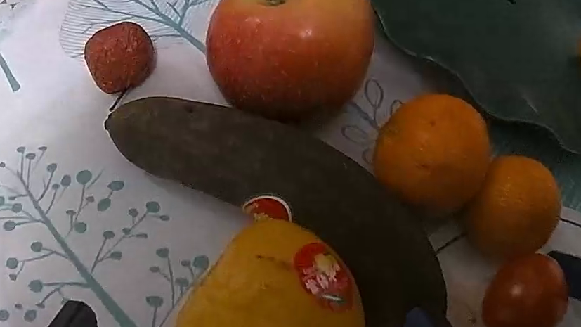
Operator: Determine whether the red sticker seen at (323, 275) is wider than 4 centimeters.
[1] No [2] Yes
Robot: [1] No
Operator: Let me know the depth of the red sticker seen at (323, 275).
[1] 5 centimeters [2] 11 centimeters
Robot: [2] 11 centimeters
